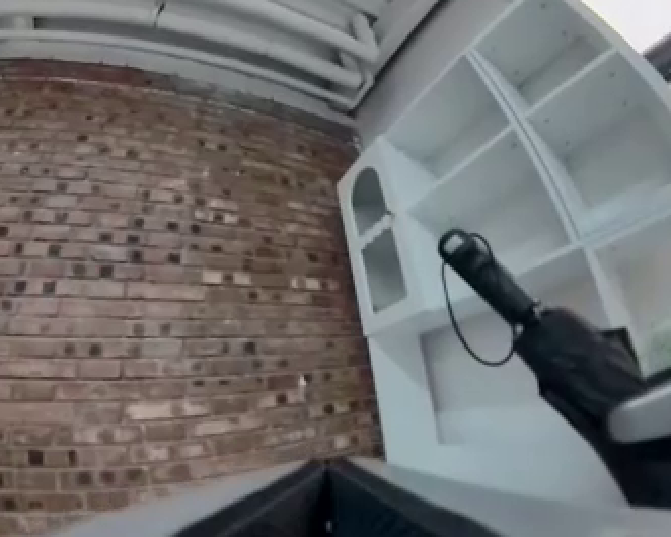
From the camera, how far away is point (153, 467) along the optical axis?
23.95 inches

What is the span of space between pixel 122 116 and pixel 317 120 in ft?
3.043

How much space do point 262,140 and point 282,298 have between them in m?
0.726

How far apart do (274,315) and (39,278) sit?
0.722 m

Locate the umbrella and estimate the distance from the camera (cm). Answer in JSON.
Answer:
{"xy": [580, 365], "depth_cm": 18.1}

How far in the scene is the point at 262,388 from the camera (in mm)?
857

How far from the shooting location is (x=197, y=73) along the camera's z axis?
1229mm

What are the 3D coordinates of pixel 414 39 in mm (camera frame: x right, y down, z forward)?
(400, -1147, 1358)

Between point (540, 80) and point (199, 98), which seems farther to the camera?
point (199, 98)

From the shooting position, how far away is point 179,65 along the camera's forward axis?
3.823 feet

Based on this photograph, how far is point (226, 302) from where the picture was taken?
910mm

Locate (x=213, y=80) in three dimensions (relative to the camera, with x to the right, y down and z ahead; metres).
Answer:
(-0.548, -0.898, 1.279)

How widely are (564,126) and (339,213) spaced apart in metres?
0.891

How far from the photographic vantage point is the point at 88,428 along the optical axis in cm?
56.5

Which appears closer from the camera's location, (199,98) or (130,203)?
(130,203)

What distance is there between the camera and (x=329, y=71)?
1312mm

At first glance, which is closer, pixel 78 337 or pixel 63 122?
pixel 78 337

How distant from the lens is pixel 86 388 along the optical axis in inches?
23.78
